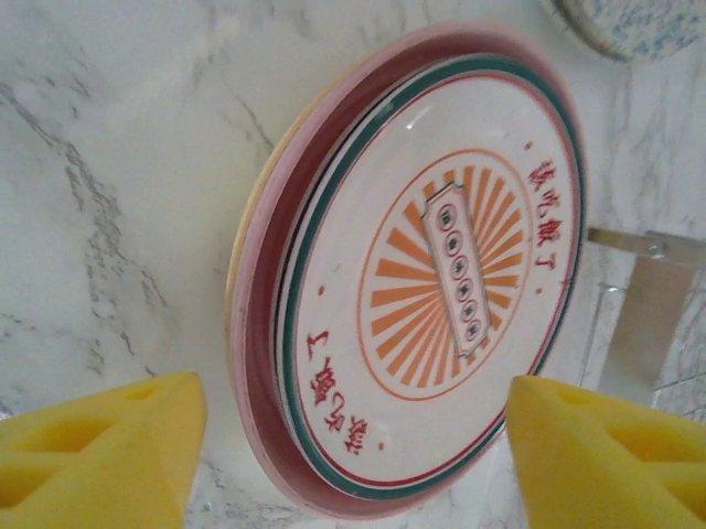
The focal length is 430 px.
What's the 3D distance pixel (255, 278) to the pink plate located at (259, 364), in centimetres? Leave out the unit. 2.7
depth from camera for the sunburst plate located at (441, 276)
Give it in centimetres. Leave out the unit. 18.1
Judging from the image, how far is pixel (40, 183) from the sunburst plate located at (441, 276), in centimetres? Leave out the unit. 14.2
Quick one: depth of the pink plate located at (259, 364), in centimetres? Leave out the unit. 12.7
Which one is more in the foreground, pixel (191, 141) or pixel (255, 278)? pixel (255, 278)
